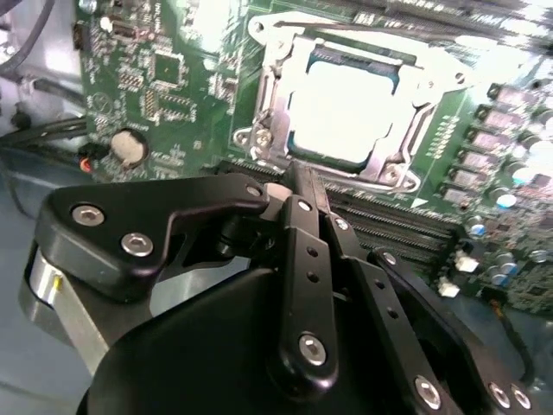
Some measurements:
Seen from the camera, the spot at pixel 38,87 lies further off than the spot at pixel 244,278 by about 5.1 in.
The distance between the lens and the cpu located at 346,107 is 6.4 in.
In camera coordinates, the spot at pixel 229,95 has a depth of 7.1 in.
